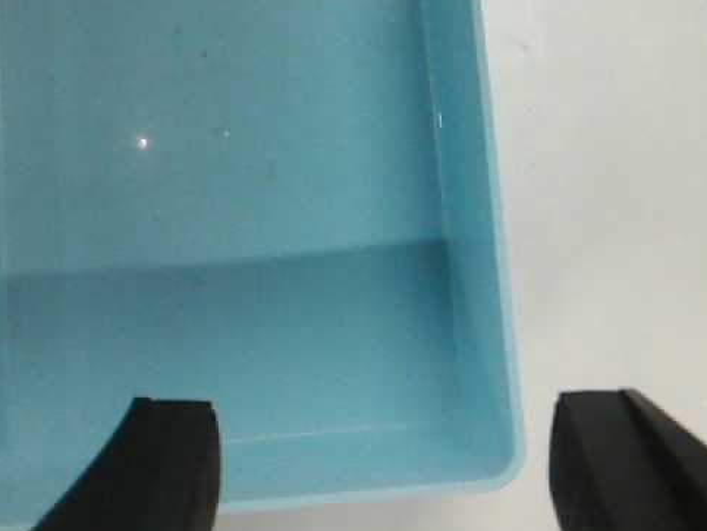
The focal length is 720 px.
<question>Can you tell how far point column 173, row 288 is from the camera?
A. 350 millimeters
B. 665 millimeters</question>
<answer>A</answer>
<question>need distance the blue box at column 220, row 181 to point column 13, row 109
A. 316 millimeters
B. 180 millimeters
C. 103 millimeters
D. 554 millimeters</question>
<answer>C</answer>
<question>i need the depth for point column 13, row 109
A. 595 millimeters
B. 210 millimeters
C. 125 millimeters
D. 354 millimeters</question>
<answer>D</answer>
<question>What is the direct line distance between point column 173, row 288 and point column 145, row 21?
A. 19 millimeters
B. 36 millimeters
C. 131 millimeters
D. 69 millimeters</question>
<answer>C</answer>
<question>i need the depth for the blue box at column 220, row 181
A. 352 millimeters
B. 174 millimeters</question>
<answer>A</answer>
